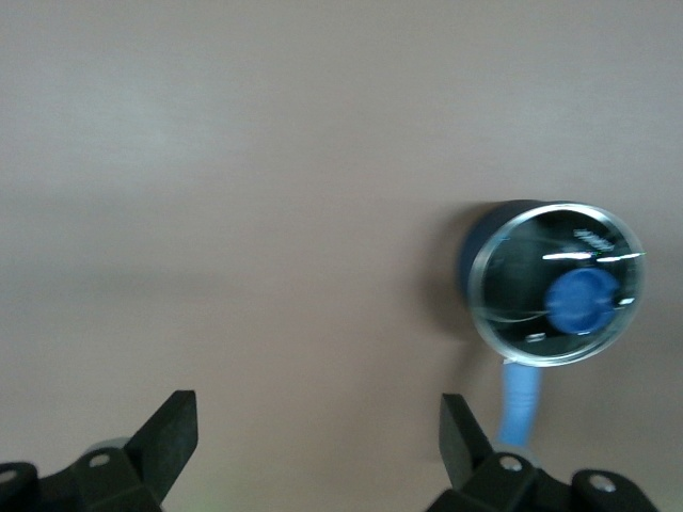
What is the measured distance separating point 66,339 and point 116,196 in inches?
7.83

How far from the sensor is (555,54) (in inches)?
17.51

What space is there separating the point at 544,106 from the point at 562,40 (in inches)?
2.71

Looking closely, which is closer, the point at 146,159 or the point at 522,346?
the point at 522,346

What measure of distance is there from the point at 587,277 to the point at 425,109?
9.47 inches

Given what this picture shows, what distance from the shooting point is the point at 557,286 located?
0.368m

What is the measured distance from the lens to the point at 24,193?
0.475 metres

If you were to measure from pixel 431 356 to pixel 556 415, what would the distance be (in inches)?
7.54

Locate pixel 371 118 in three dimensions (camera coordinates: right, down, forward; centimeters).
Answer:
(3.0, -15.7, 45.9)

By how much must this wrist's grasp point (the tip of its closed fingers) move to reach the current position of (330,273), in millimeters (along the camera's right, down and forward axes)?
(-7, -47, 335)

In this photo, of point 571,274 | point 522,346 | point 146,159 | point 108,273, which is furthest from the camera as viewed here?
point 108,273

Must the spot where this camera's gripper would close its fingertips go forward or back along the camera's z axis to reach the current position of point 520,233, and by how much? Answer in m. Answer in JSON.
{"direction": "forward", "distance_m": 0.249}

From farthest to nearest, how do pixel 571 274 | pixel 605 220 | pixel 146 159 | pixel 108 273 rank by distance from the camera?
pixel 108 273, pixel 146 159, pixel 605 220, pixel 571 274

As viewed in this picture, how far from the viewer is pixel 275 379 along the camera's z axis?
1.743 ft

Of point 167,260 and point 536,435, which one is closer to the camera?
point 167,260

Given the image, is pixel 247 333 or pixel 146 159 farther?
pixel 247 333

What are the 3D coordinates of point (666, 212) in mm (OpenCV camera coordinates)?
(381, -57, 486)

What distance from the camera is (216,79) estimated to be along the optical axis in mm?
448

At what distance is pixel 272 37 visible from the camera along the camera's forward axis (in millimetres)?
439

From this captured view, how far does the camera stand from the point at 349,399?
1.768 ft

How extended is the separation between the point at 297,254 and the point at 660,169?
1.421 feet

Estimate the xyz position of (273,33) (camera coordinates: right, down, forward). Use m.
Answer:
(-0.076, -0.242, 0.438)

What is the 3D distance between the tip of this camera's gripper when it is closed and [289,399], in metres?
0.397

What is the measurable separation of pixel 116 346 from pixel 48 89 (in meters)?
0.307

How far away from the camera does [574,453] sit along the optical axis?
1.836ft

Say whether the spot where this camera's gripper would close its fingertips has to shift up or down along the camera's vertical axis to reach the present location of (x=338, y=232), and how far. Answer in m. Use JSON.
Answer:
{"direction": "up", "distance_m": 0.096}

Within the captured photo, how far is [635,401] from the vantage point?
543 millimetres
